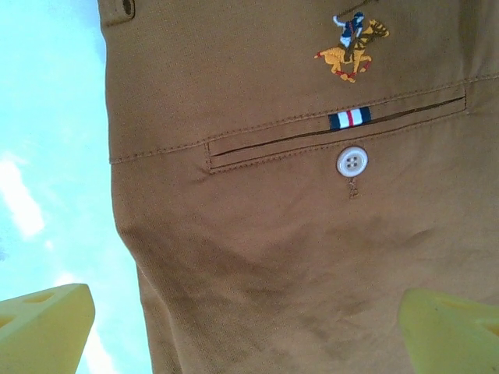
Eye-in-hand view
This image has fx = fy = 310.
tool-frame planar TCP move to the pocket at column 335, row 132 ... 0.050 metres right, then 0.025 metres up
end effector to the pocket at column 335, row 132 axial ... 0.101 metres
